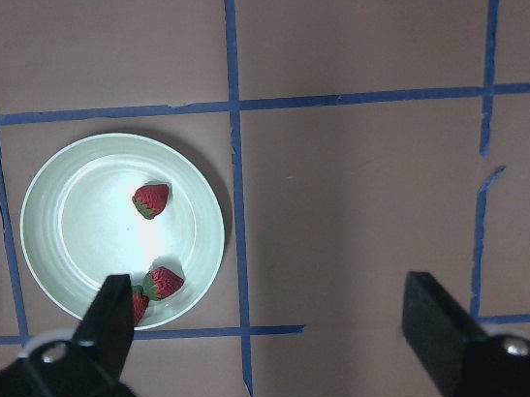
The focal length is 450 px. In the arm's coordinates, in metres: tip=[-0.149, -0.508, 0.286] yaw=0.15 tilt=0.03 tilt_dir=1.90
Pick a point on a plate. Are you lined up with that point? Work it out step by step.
Plate: pixel (83, 230)
Spot straight below the gripper: (254, 163)
Gap right in the picture ≈ -0.174 m
Gap up in the picture ≈ -0.066 m
Picture right, in the arm's axes = (cos(yaw), sin(yaw)) = (cos(0.15), sin(0.15)) = (0.989, 0.149)
Picture up, in the arm's axes = (-sin(yaw), cos(yaw)) = (-0.149, 0.989)
Move = gap right · picture right + gap up · picture up = -0.174 · (0.989, 0.149) + (-0.066) · (-0.149, 0.989) = (-0.162, -0.091) m
New position = tip + move = (-0.149, -0.508) + (-0.162, -0.091) = (-0.311, -0.599) m
Distance to move = √((-0.162)² + (-0.091)²) = 0.186 m
Lined up (within 0.02 m)? 0.186 ≥ 0.02, so no
